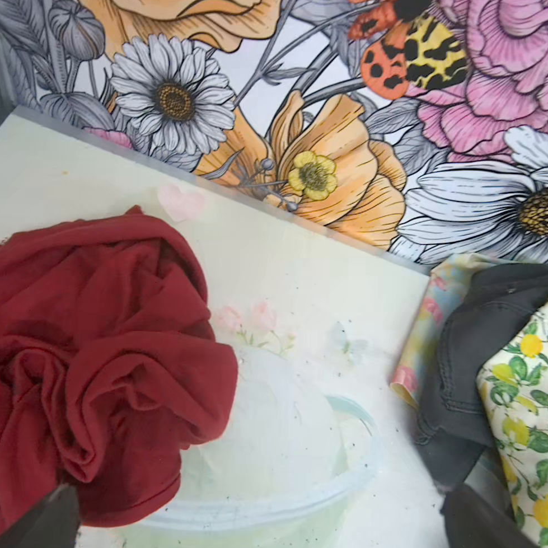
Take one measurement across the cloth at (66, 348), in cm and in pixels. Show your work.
Physical size ≈ 18.8 cm
Edges: (51, 226), (90, 526)
Size in the image = √((90 - 51)² + (526 - 226)²) = 303 px
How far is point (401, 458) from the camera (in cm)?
35.6
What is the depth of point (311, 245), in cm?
44.3
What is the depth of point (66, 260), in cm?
27.7
